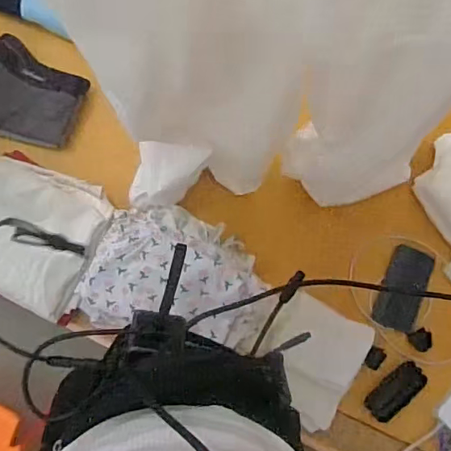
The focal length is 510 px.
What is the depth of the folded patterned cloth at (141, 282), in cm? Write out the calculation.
Opposite edges: (83, 274), (273, 306)
Real span ≈ 30.6 cm
Span in pixels = √((273 − 83)² + (306 − 274)²) = 193 px
Depth = focal length × real span / span in pixels = 510 × 30.6 / 193 = 80.9 cm
